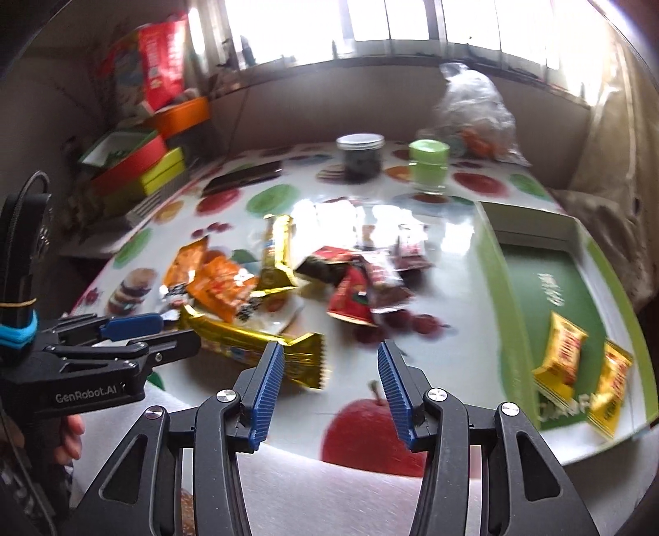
Of the green jar at (428, 167) and the spot at pixel (271, 70), the camera is farther from the spot at pixel (271, 70).
Taking the green box lid at (531, 263) as the reference, the spot at pixel (178, 204) is farther away by 23.8 cm.
In the comparison between the spot at pixel (166, 267) and the dark jar at (360, 158), the closer to the camera is the spot at pixel (166, 267).
In this image, the depth of the spot at pixel (375, 469) is roughly 11.2 cm.
The z-distance from the camera to the spot at pixel (421, 438) is 6.3 cm.
